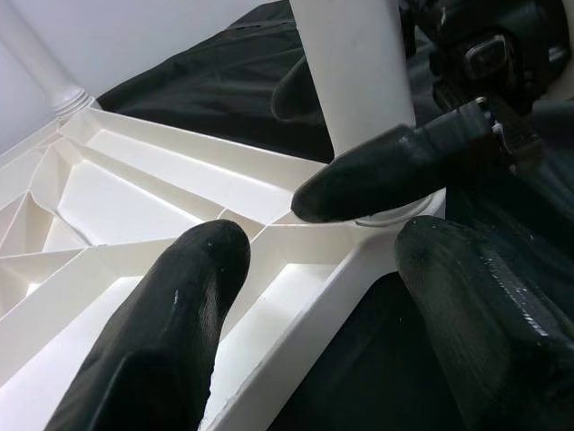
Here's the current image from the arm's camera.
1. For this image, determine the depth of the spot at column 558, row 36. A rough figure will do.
11 cm
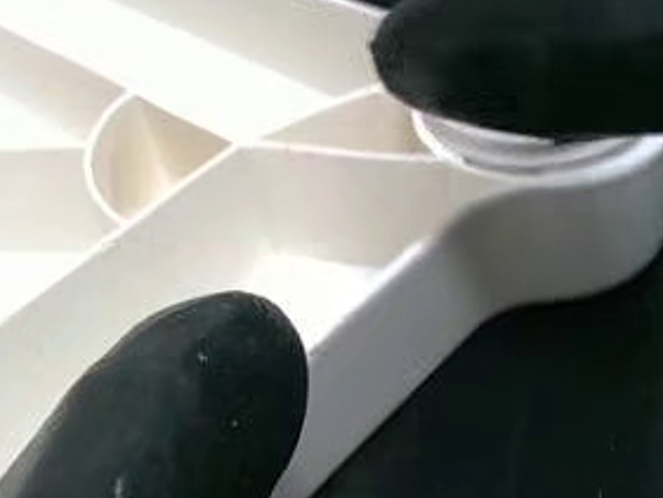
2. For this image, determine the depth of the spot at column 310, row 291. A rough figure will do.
18 cm
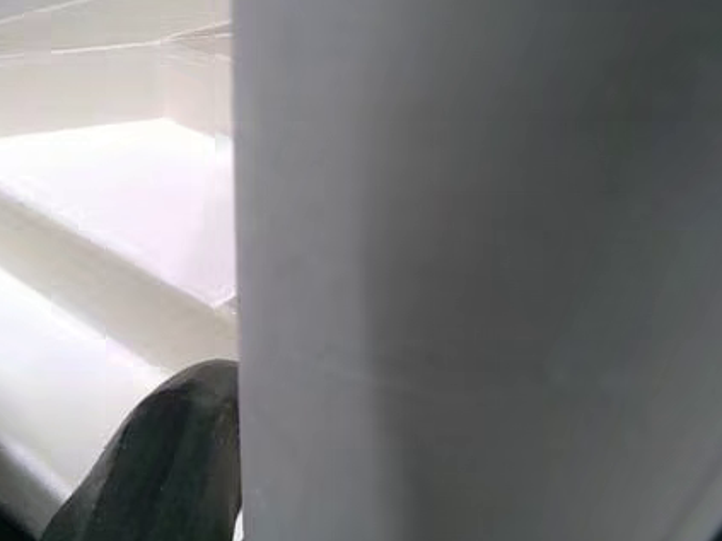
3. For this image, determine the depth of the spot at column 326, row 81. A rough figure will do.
5 cm
